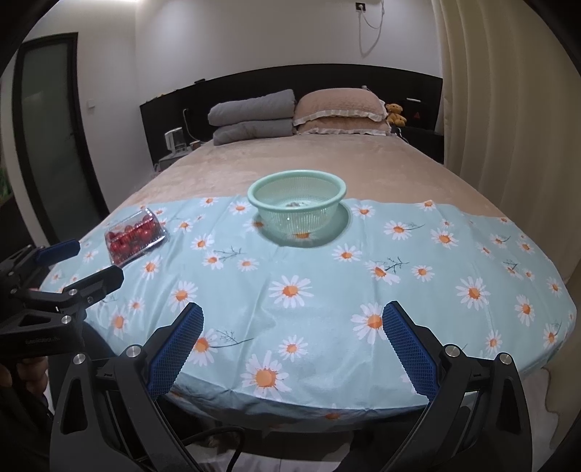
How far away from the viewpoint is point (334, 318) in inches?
11.34

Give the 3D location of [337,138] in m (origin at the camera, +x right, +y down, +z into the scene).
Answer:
(0.292, -0.627, 1.240)

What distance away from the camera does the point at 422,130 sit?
1.441 meters

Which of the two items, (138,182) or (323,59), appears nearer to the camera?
(323,59)

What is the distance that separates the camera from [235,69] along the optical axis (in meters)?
1.520

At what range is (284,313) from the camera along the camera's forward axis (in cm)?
30.2

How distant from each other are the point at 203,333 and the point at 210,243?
21.3 cm

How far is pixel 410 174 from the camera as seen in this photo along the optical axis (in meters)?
0.690

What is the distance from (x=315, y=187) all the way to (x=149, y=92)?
2.384 metres

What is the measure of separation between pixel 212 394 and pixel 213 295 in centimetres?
15.5

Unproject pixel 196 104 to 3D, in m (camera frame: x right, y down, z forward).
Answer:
(-0.875, -1.288, 1.680)

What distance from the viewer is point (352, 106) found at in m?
1.283

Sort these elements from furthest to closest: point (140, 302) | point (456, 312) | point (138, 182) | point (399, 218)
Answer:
point (138, 182) → point (399, 218) → point (140, 302) → point (456, 312)

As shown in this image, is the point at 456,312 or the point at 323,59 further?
the point at 323,59

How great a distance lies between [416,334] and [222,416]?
33.6 cm

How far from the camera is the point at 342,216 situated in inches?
19.06

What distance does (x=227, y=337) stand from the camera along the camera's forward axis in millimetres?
280

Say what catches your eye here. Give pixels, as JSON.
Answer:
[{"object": "mint-green perforated basket", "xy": [297, 206]}]
